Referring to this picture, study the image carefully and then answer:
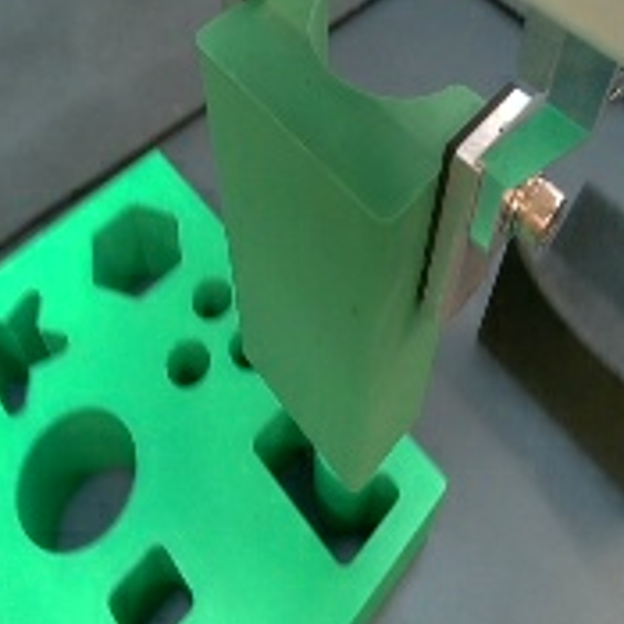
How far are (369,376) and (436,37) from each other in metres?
0.425

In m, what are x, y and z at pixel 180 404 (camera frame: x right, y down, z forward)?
(-0.064, 0.034, 0.272)

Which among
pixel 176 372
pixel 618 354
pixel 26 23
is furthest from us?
pixel 26 23

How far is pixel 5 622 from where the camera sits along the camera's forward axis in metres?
0.225

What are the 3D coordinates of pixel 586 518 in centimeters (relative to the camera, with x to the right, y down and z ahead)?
(14.9, 8.4, 29.9)

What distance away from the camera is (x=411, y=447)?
263mm

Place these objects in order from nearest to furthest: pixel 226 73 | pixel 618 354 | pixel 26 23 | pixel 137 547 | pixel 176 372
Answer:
pixel 226 73 → pixel 137 547 → pixel 176 372 → pixel 618 354 → pixel 26 23

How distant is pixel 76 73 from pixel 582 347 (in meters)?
0.353

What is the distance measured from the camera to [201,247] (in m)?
0.317

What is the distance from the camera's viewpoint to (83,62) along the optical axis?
39.5cm

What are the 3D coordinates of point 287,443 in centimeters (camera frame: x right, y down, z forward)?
(-1.3, 5.1, 29.0)

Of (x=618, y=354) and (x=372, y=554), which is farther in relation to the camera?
(x=618, y=354)

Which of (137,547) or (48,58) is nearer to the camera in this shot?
(137,547)

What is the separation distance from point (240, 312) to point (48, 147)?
10.93 inches

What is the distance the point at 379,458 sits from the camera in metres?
0.171

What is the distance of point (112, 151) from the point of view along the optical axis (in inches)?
16.23

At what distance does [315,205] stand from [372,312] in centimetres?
2.1

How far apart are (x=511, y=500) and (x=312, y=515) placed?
10.9cm

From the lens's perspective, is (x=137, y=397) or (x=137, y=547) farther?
(x=137, y=397)

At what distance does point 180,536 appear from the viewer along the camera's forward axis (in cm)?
24.2

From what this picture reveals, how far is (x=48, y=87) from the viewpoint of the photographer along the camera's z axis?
384 millimetres

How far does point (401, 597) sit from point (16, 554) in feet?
0.586

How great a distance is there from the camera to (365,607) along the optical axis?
237mm
